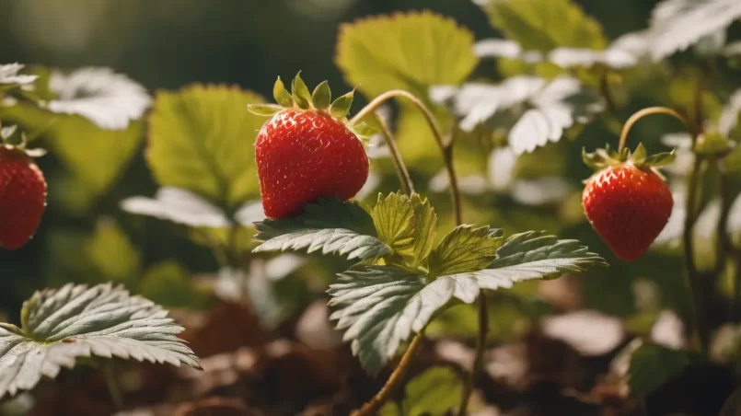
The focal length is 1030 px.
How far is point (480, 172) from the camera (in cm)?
44.9
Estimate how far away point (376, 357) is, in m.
0.230
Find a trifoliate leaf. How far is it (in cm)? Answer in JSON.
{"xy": [416, 301], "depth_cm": 24.3}
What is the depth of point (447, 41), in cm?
37.6
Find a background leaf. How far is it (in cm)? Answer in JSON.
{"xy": [404, 52], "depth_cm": 37.8}
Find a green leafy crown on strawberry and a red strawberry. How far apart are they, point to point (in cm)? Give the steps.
Green leafy crown on strawberry: at (312, 104), depth ≈ 27.6 cm
Red strawberry: at (306, 151), depth ≈ 26.4 cm
Offset across the image ≈ 1.3 cm
Depth offset = 27.6 - 26.4 = 1.2 cm
Distance = √(offset across the image² + depth offset²) = √(1.3² + 1.2²) = 1.8 cm
